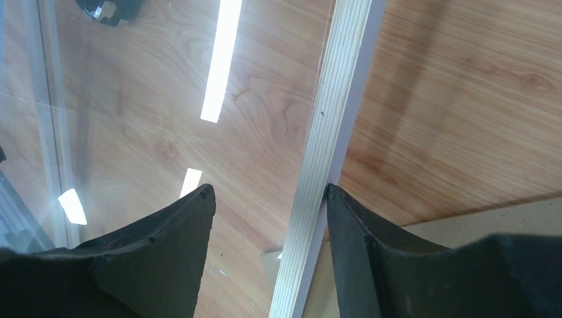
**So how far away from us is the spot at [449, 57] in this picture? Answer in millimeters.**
150 mm

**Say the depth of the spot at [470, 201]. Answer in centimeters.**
15.2 cm

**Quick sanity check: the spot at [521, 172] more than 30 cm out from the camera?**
no

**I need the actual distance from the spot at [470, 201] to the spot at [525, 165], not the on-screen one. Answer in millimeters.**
30 mm

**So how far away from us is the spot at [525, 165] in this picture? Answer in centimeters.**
13.8 cm

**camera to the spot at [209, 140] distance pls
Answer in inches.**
9.7 in

